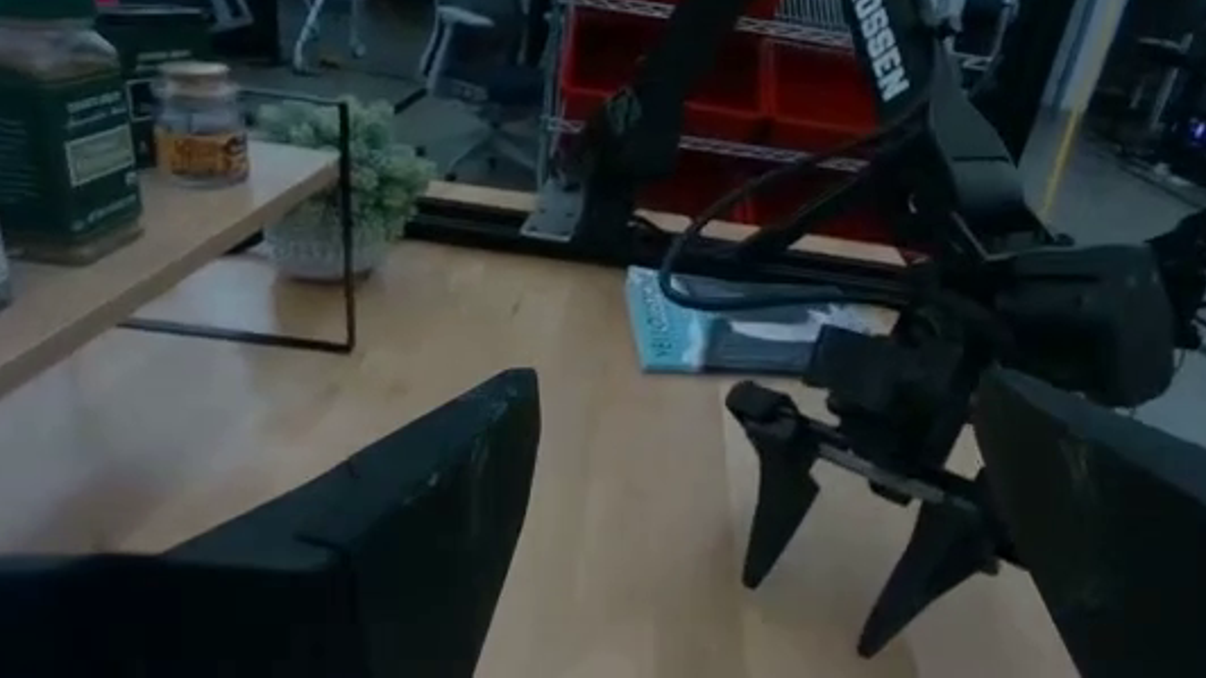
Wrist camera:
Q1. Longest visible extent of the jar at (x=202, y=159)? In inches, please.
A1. 2.4 inches

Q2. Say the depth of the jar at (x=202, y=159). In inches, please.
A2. 14.7 inches

